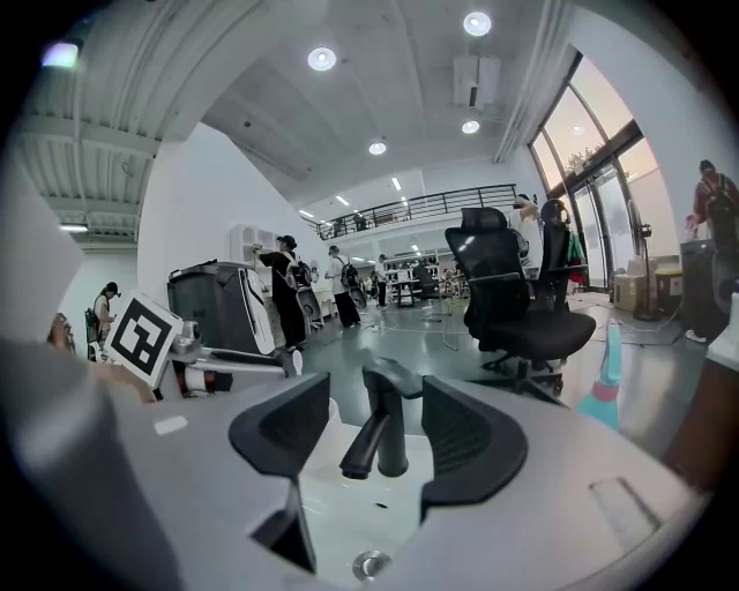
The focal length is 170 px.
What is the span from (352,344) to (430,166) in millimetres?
5978

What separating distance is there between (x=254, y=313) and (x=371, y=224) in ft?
18.47

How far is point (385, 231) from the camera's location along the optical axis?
567.6cm

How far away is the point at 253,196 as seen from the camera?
2470mm

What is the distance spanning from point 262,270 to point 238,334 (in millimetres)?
1688

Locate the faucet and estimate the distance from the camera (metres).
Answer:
(378,434), 0.146 metres

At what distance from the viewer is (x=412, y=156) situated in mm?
4781

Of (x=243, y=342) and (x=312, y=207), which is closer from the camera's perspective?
(x=243, y=342)

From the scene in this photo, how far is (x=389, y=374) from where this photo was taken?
0.504 ft

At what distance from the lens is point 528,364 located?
68.5 cm

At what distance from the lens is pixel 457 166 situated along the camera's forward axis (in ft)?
15.68

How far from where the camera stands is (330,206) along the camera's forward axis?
6488 millimetres

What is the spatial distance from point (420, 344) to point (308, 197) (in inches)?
263.58

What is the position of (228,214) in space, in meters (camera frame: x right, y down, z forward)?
(-2.167, -1.150, 2.029)

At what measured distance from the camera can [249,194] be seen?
2.39m

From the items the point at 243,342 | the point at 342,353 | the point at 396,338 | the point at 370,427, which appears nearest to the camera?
the point at 370,427

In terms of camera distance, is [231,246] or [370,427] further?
[231,246]

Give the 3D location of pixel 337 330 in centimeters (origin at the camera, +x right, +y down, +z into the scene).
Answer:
(-63.8, 71.7, 305.6)
